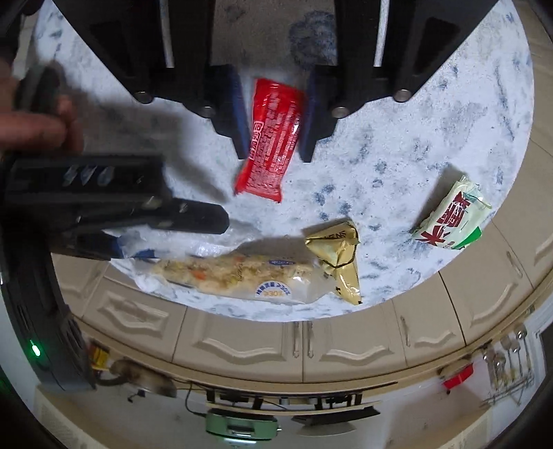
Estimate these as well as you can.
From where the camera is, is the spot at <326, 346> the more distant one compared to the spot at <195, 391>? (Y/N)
N

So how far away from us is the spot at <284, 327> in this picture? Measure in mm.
641 mm

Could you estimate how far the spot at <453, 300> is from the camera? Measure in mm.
752 mm

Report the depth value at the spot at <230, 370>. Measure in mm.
498 mm

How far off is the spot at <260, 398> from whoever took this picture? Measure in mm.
576 mm

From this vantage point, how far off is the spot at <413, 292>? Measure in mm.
808 mm

